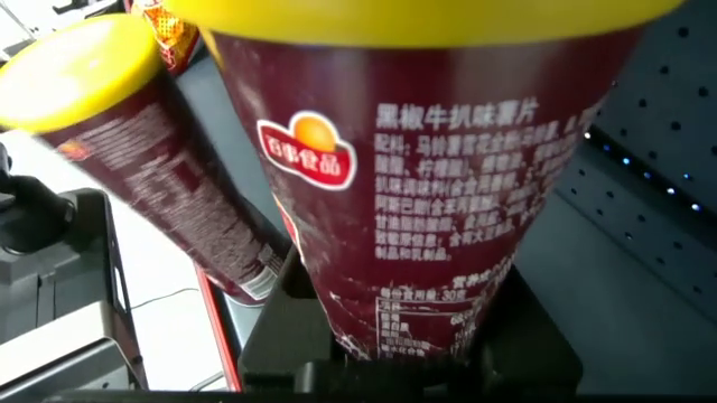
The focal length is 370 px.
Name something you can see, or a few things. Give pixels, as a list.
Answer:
- held can [426,213]

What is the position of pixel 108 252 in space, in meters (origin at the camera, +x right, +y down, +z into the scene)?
(-0.334, 0.069, 0.488)

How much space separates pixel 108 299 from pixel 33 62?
362mm

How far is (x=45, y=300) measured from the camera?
443 millimetres

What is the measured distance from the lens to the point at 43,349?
1.328 ft

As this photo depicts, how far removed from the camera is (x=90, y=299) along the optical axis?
440 millimetres

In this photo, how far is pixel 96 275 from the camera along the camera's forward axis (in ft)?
1.51

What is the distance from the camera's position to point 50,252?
479 mm

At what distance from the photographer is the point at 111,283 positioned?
1.505ft

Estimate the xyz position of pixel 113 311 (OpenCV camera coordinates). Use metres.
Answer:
(-0.293, 0.133, 0.437)

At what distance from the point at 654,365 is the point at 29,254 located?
0.66 m

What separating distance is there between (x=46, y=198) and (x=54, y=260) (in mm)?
81

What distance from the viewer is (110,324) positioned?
16.66 inches

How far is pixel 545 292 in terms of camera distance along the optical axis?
26.4 centimetres
